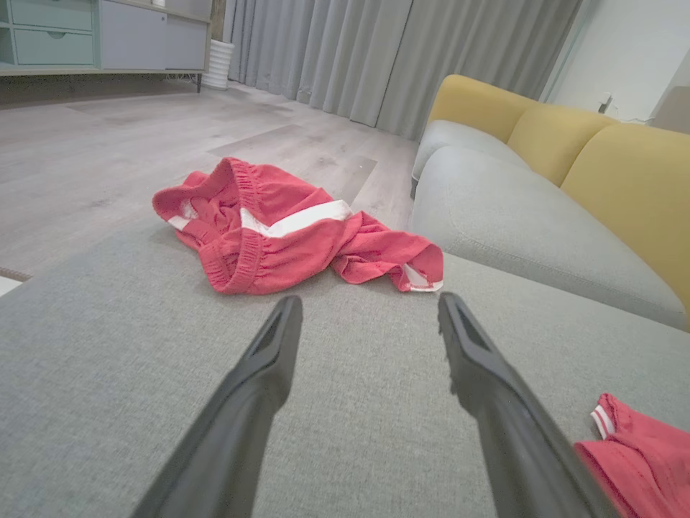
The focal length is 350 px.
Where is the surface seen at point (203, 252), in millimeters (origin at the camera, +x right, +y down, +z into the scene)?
(-114, -5, 290)

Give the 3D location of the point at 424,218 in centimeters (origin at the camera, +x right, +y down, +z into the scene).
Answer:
(21.5, -11.0, 94.5)

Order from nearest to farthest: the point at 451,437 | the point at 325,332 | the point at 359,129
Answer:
the point at 451,437 → the point at 325,332 → the point at 359,129

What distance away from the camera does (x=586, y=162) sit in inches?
54.95

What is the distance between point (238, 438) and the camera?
0.063 metres

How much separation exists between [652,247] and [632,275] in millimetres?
290

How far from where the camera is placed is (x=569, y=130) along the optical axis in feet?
5.286

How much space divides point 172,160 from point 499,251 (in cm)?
138.7

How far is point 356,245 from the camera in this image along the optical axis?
35.1 centimetres

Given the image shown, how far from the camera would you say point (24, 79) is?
6.344 ft

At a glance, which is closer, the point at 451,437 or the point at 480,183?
the point at 451,437

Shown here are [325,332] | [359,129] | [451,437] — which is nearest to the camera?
[451,437]

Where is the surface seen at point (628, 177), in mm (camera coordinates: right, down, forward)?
(935, -272, 1089)

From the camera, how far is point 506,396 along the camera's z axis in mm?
66

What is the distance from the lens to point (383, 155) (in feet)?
8.742

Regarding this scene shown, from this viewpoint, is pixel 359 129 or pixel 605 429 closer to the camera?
pixel 605 429

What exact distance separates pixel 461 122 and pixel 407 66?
1139 mm

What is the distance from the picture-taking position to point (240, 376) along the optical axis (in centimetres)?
7.7

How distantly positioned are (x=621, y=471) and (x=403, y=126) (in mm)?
3846

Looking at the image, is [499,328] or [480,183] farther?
[480,183]

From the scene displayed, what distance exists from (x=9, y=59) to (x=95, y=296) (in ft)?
6.280

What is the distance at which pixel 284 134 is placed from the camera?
2421 mm

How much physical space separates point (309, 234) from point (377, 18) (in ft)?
12.329
